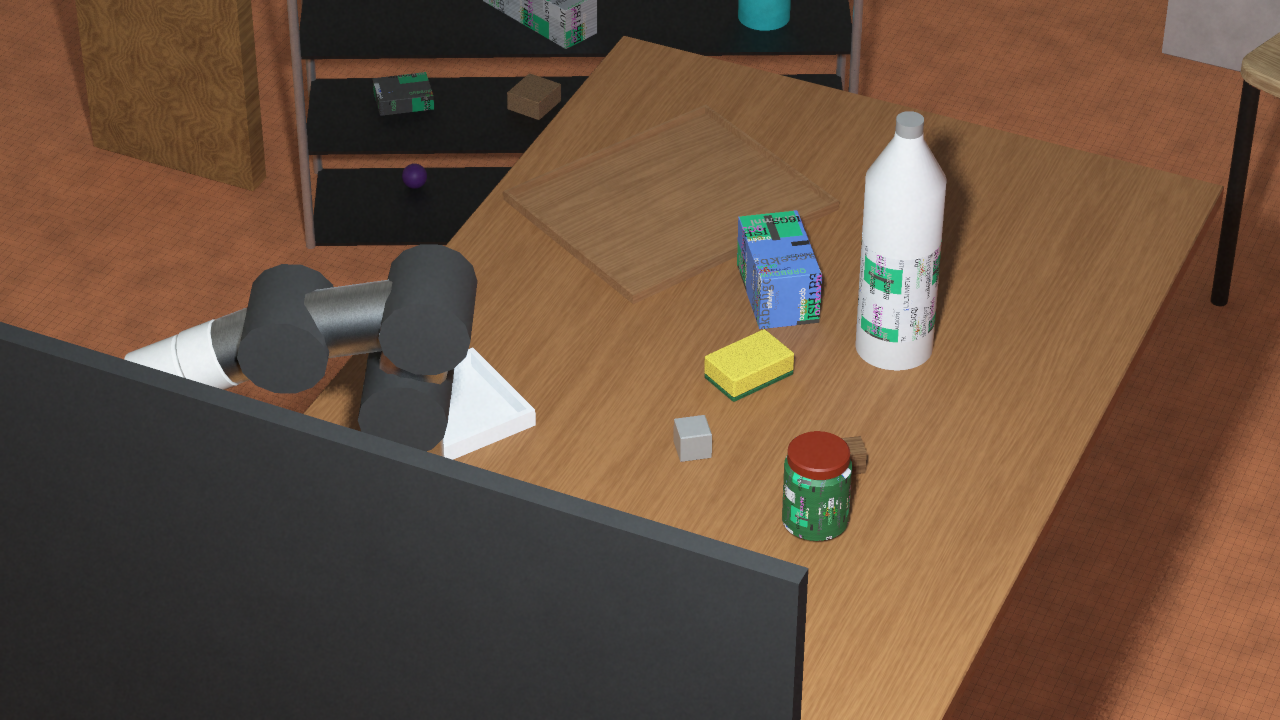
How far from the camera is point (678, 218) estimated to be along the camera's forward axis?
3.710 metres

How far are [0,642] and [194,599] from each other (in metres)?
0.262

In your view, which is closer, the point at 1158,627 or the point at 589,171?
the point at 589,171

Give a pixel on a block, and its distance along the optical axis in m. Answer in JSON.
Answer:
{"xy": [692, 438], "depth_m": 3.346}

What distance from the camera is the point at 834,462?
10.532 ft

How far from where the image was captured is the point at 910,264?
133.78 inches

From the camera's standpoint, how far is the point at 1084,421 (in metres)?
3.422

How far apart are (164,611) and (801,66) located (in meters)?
3.040

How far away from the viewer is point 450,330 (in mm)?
3063

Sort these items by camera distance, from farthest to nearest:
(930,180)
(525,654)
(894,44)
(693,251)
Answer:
1. (894,44)
2. (693,251)
3. (930,180)
4. (525,654)

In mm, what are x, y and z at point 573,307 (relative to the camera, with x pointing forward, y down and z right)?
(3578, -61, -77)

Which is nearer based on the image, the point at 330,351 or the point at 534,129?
the point at 330,351

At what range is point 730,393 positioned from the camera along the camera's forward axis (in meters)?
3.442

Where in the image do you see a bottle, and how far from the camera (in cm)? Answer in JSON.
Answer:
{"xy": [900, 250], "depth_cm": 338.6}

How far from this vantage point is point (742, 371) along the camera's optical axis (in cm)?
343.7

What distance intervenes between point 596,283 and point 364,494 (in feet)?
3.644

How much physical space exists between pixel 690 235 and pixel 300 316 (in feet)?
2.362

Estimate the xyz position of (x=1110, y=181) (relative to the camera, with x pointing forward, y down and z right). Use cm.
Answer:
(377.9, -21.8, 57.3)

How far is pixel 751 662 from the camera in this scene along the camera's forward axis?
2.457 meters
